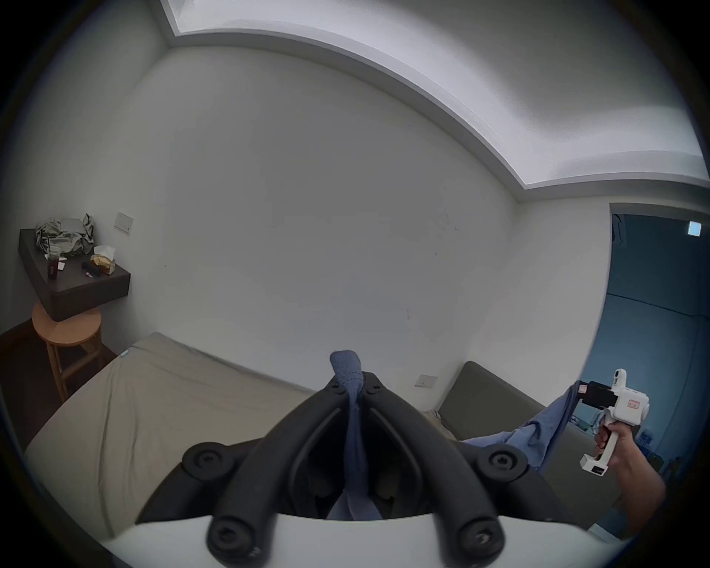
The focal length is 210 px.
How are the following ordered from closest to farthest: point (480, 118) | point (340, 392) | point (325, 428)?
point (325, 428) → point (340, 392) → point (480, 118)

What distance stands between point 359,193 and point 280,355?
936 mm

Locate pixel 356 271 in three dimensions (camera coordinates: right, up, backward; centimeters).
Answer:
(0.6, 6.8, -106.4)

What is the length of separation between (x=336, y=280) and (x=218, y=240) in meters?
0.625

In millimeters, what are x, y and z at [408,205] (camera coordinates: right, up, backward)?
(291, 438, -1081)

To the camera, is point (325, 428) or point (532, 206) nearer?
point (325, 428)

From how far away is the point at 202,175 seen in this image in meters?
0.785

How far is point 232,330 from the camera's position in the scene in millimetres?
946

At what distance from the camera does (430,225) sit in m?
1.133

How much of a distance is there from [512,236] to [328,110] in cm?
156.9

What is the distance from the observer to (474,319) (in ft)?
4.366

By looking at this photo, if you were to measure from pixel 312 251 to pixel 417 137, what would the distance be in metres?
0.932

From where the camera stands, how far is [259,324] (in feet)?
3.209

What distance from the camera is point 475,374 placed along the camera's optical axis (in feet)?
3.950

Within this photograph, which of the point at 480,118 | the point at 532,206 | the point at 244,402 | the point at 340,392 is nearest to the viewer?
the point at 340,392

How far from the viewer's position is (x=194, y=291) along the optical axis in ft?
2.845

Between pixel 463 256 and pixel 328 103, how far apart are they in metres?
1.227

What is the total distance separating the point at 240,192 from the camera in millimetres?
860

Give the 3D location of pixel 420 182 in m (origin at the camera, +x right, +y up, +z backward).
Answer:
(0.373, 0.584, -1.081)

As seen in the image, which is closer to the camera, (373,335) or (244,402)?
(244,402)

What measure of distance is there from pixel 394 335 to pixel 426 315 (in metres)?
0.235

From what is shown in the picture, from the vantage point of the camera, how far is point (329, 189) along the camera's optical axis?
3.174 feet

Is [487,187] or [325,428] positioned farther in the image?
[487,187]
